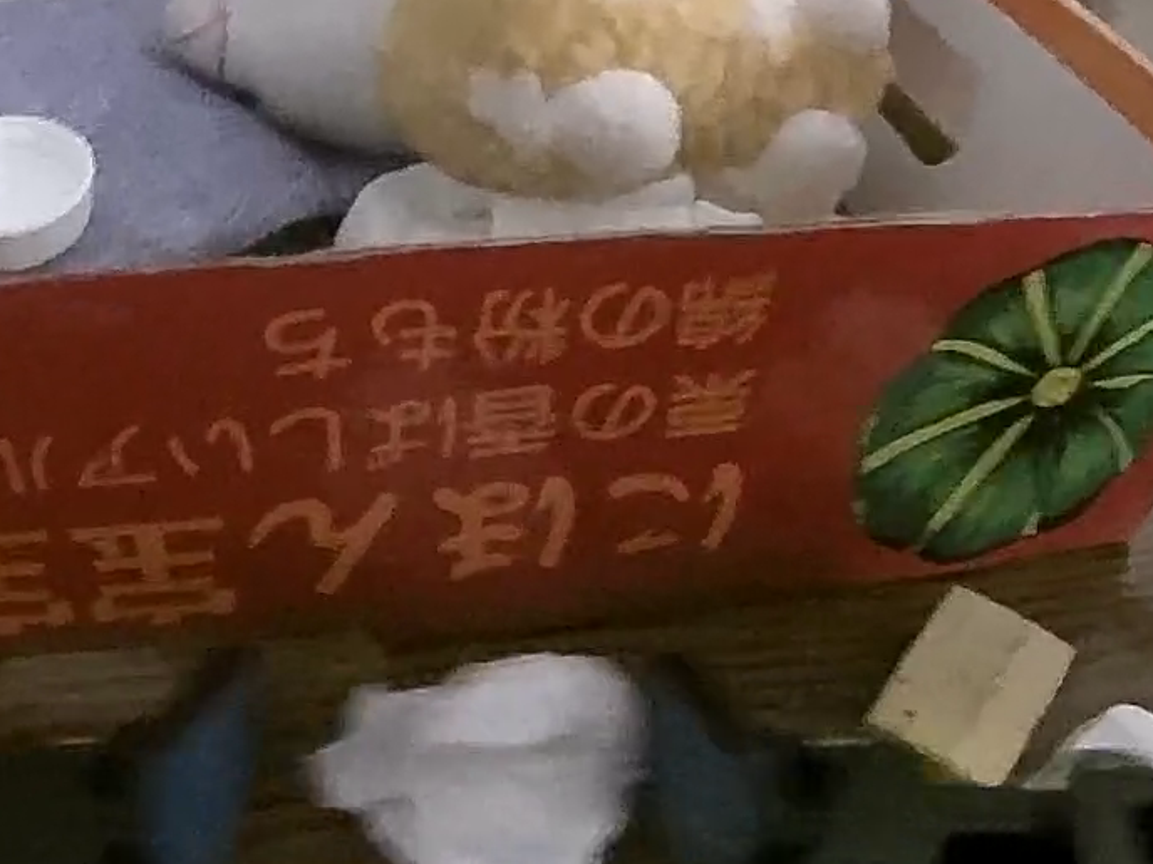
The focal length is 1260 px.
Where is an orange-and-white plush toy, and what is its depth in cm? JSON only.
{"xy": [547, 20], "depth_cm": 18.3}
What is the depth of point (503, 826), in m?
0.141
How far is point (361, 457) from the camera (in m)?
0.152
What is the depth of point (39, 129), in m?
0.202
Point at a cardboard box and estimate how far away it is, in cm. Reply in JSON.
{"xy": [490, 436], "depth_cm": 15.3}
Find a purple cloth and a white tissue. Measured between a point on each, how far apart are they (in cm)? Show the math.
Purple cloth: at (193, 171), depth ≈ 21.8 cm
White tissue: at (490, 784), depth ≈ 14.3 cm
Difference in the image plane ≈ 9.9 cm
Depth difference = 21.8 - 14.3 = 7.5 cm
Distance = sqrt(difference in the image plane^2 + depth difference^2) = sqrt(9.9^2 + 7.5^2) = 12.4 cm
